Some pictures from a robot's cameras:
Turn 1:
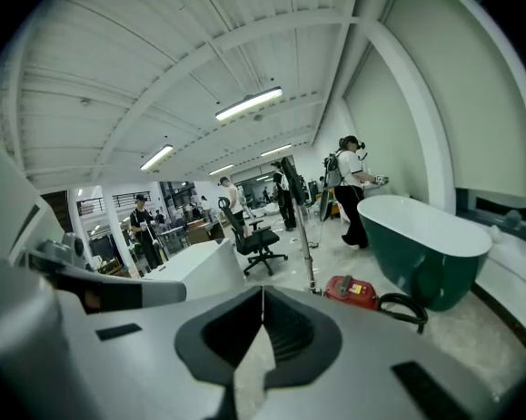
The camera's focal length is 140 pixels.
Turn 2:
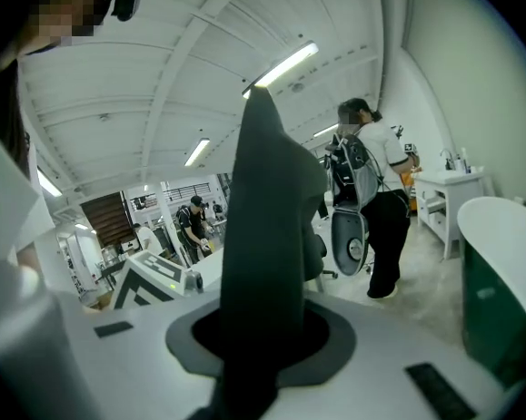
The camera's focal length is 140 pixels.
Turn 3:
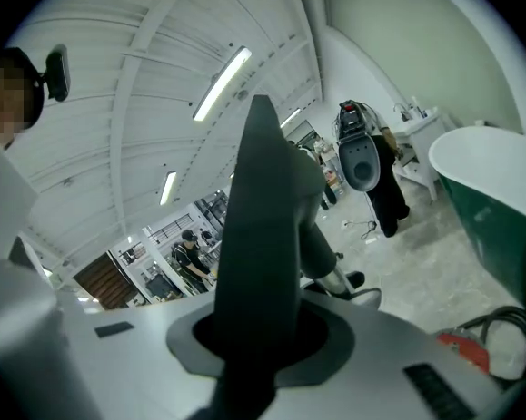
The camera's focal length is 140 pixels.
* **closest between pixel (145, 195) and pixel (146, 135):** pixel (146, 135)
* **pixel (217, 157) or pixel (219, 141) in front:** pixel (219, 141)
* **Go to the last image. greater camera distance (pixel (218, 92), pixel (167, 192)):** pixel (167, 192)
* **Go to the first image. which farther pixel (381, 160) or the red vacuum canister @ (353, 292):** pixel (381, 160)
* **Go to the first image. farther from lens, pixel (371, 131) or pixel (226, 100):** pixel (226, 100)
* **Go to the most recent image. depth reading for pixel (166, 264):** 3.16 meters
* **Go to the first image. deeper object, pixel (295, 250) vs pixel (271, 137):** pixel (271, 137)
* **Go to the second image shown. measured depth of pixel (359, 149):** 0.59 meters
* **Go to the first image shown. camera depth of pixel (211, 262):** 1.32 meters
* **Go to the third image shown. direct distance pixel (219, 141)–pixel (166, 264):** 3.60 meters
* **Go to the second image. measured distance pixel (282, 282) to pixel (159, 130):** 3.07 meters
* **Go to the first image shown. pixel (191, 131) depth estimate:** 2.68 meters
